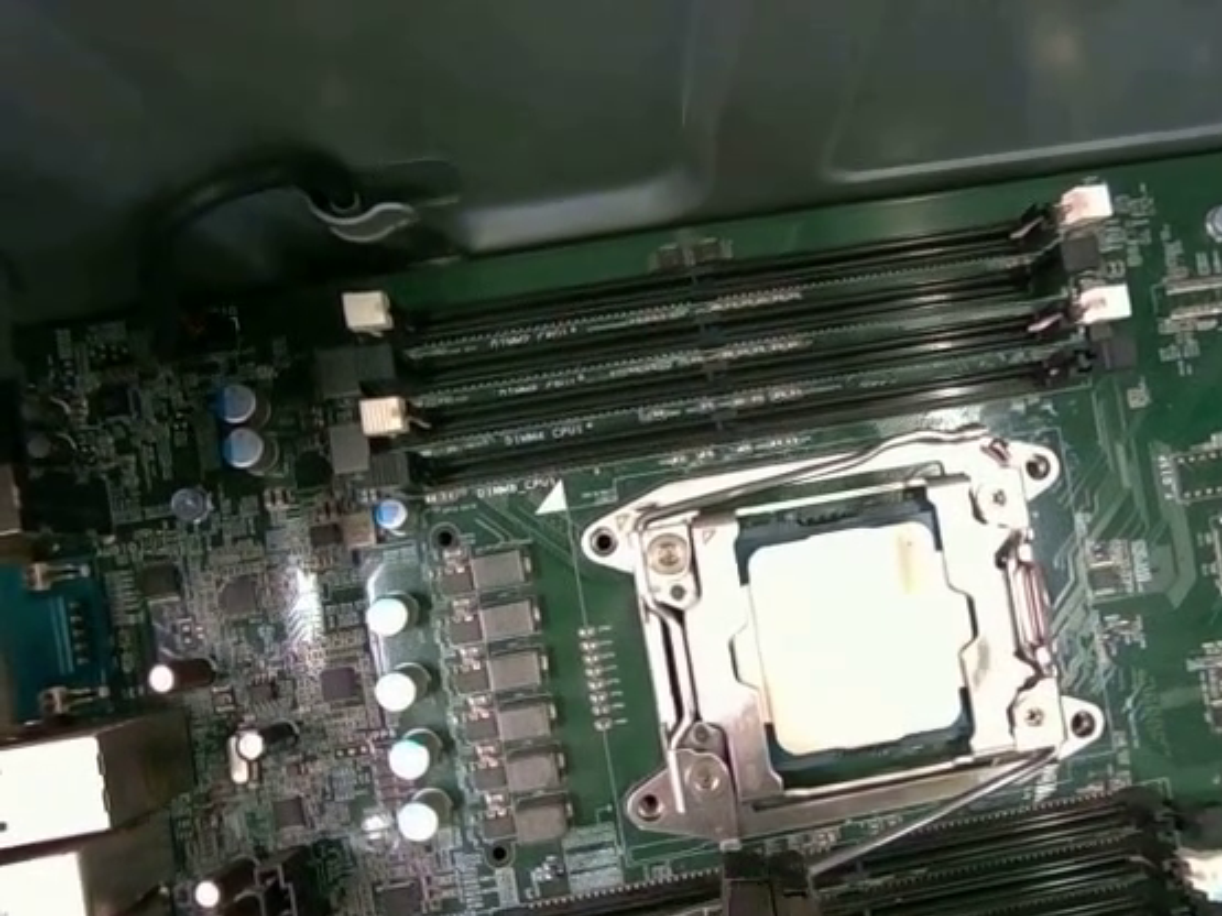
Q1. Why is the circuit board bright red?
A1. The circuit board is actually green, not red.

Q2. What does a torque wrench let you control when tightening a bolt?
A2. How much turning force is applied

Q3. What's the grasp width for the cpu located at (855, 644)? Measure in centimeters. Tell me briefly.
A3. About 4.4 cm, judging by the image.

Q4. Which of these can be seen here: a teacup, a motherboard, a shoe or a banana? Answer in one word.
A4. Motherboard

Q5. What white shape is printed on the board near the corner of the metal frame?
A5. A solid triangle

